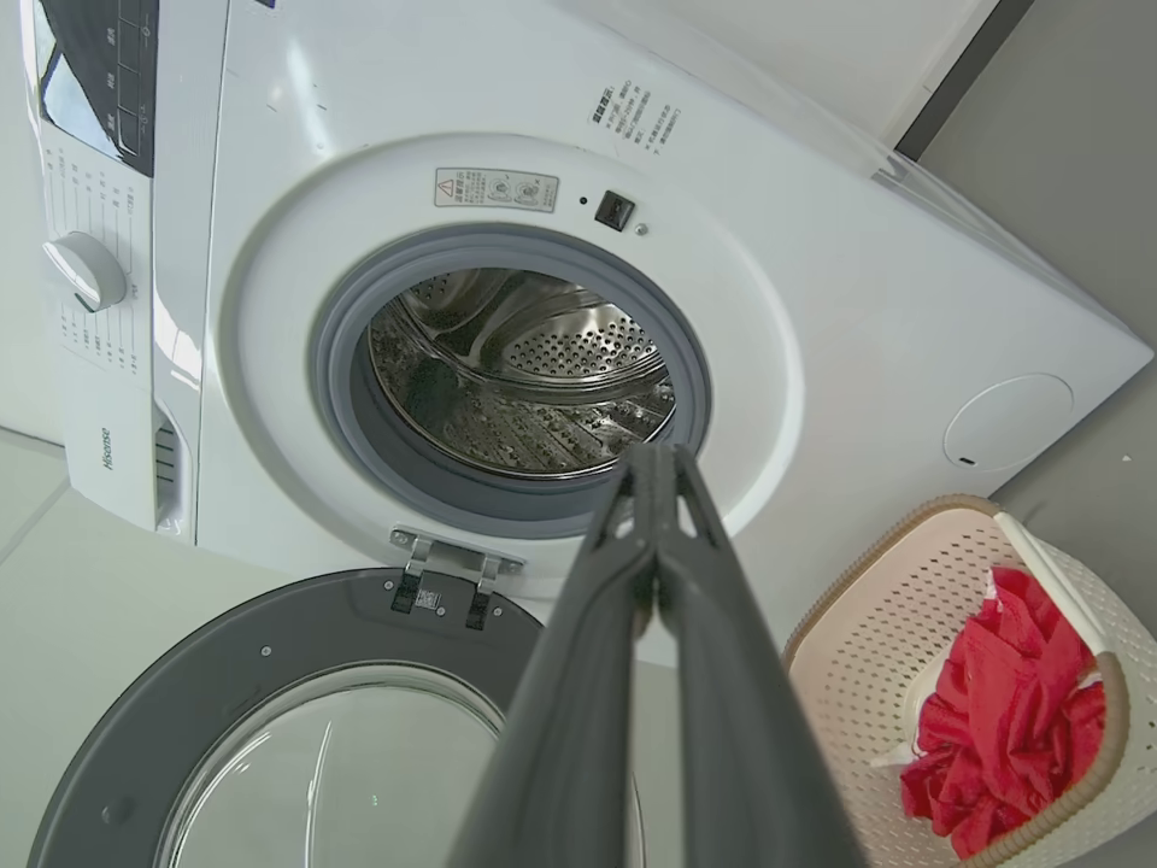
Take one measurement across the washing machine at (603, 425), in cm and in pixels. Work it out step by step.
Actual size ≈ 91.7 cm
Opposite edges: (64, 433), (1080, 418)
Size in pixels = √((1080 − 64)² + (433 − 418)²) = 1016 px
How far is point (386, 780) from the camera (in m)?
0.499
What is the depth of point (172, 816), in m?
0.448
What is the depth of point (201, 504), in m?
0.573
